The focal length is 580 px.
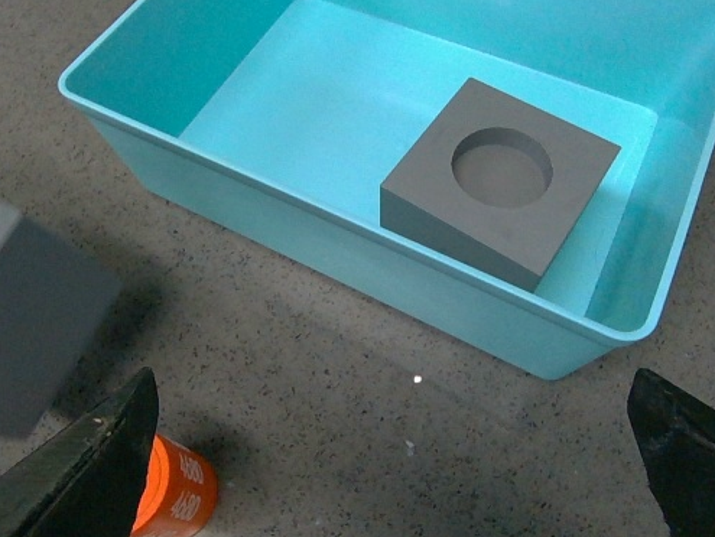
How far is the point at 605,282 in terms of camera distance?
0.338 metres

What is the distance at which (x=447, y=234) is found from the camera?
0.942ft

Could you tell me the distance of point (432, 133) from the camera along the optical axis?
305 mm

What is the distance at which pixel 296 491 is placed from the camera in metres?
0.303

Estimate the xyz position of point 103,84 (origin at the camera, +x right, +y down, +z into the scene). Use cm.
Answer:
(-14.9, -10.8, 32.6)

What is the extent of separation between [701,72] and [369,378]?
270 millimetres

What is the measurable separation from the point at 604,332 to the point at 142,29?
303mm

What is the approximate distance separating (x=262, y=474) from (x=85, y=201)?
0.737 ft

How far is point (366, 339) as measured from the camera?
0.340m

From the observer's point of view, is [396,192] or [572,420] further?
[572,420]

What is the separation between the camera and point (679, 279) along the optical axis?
0.353 meters

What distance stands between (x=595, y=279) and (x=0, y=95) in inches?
18.11

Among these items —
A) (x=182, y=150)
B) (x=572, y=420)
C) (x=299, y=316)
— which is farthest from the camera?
(x=299, y=316)

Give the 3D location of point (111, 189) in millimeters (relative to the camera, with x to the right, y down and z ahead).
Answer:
(-172, -55, 394)

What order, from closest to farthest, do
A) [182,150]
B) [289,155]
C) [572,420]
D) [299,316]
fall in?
[182,150] → [572,420] → [299,316] → [289,155]

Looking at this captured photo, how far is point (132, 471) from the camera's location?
0.087 meters

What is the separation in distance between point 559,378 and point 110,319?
0.265 m

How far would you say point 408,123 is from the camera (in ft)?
1.344

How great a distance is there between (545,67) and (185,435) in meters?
0.350

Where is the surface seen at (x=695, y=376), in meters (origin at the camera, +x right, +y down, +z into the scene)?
(0.188, 0.060, 0.326)

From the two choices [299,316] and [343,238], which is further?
[299,316]

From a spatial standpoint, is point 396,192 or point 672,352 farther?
point 672,352

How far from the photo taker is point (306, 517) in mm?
297
